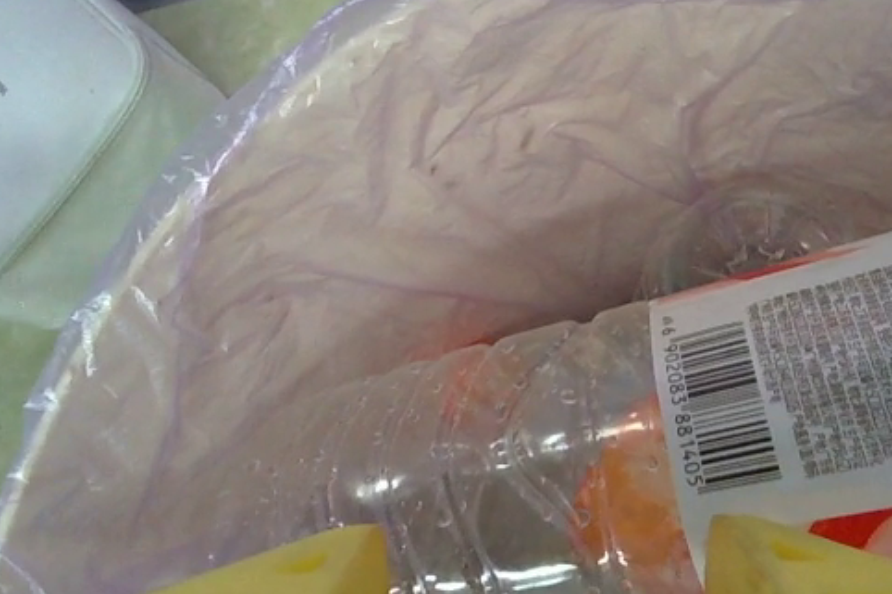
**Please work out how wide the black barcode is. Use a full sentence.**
The real-world width of the black barcode is close to 0.012 m.

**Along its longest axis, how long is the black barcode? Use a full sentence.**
The span of the black barcode along its longest direction is 0.027 m.

